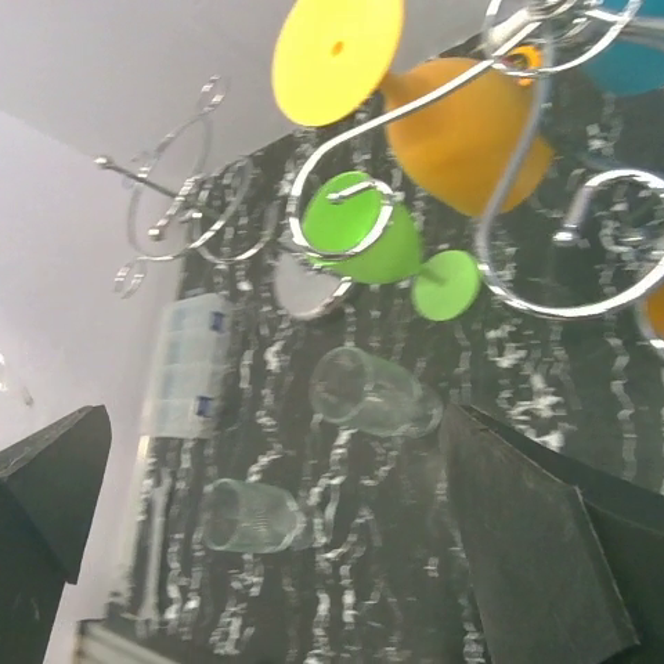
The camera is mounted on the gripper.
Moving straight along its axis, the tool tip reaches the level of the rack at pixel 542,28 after 0.137 metres.
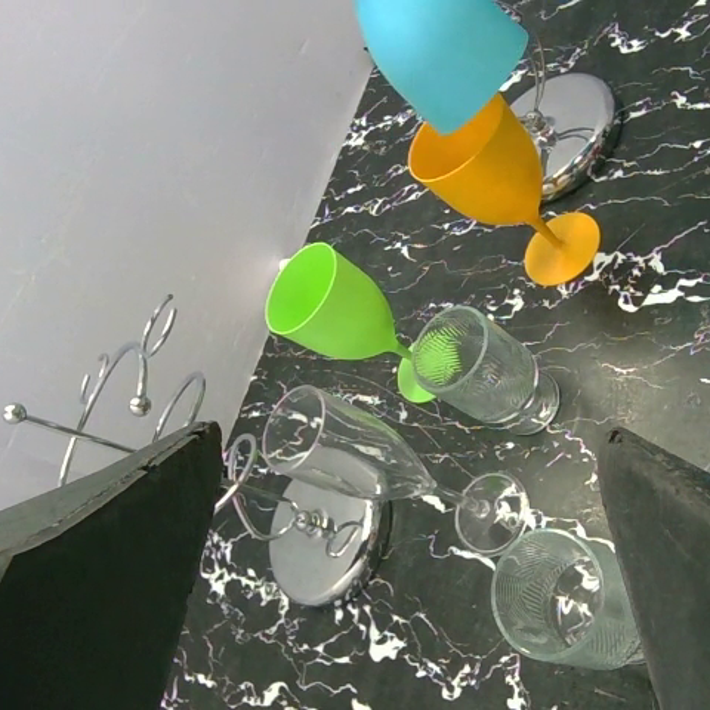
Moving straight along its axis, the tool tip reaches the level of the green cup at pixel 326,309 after 0.261 metres.
